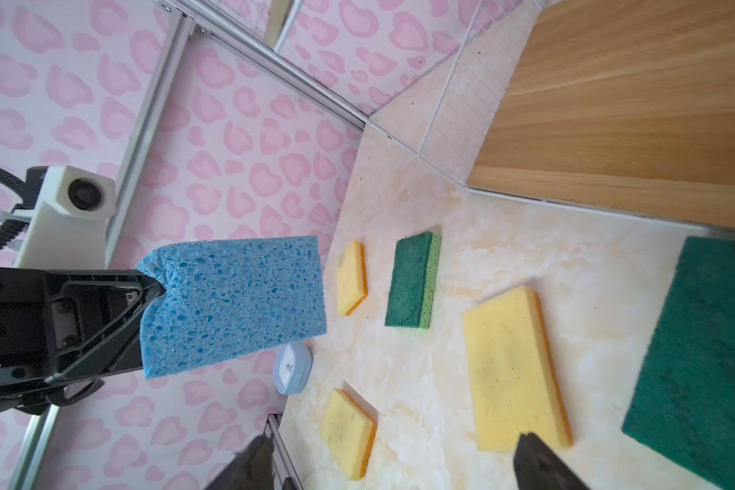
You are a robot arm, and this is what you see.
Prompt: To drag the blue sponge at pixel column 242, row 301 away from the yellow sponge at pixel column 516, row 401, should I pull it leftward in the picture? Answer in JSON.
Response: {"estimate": "yes"}

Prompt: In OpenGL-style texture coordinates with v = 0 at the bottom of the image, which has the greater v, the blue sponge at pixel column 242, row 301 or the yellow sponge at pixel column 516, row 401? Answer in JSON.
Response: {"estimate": "the blue sponge"}

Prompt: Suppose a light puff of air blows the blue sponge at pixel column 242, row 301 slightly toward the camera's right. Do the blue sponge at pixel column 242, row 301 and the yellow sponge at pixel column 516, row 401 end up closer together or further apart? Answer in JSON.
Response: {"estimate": "closer together"}

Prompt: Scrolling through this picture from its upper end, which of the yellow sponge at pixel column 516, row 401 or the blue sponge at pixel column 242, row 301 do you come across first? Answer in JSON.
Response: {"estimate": "the blue sponge"}

